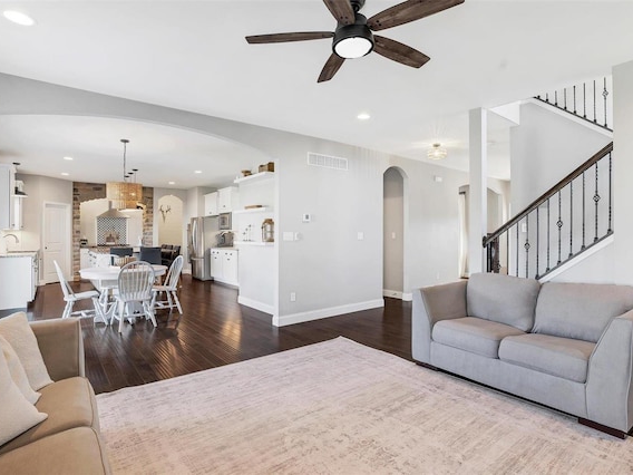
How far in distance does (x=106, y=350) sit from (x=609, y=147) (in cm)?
533

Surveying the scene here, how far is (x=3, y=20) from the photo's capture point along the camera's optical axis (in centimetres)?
229

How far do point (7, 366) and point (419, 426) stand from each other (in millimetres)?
2209

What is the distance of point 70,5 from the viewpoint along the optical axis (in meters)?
2.14

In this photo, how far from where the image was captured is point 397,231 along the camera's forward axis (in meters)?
6.71

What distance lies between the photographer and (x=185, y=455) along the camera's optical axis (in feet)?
6.49

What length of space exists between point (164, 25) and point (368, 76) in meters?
1.67

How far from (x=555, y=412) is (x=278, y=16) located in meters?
3.28

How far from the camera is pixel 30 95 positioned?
3146 millimetres

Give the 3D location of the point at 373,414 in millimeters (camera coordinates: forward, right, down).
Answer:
(2406, 400, 1226)

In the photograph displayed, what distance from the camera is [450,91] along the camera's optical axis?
136 inches

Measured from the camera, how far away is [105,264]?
7699mm

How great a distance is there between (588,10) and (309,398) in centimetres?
325

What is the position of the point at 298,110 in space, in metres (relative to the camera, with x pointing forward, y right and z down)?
(3.99, -0.21, -1.45)

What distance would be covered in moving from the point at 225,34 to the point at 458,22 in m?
1.59

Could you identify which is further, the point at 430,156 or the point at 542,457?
the point at 430,156

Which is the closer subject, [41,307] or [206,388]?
[206,388]

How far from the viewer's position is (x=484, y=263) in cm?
392

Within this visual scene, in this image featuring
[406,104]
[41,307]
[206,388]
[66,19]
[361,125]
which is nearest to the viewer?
[66,19]

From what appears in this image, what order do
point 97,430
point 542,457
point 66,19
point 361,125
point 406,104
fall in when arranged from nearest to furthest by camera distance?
point 97,430 → point 542,457 → point 66,19 → point 406,104 → point 361,125

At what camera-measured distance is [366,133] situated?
191 inches

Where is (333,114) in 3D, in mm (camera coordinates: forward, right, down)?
(4087, 205, -1451)

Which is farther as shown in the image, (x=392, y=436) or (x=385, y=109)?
(x=385, y=109)
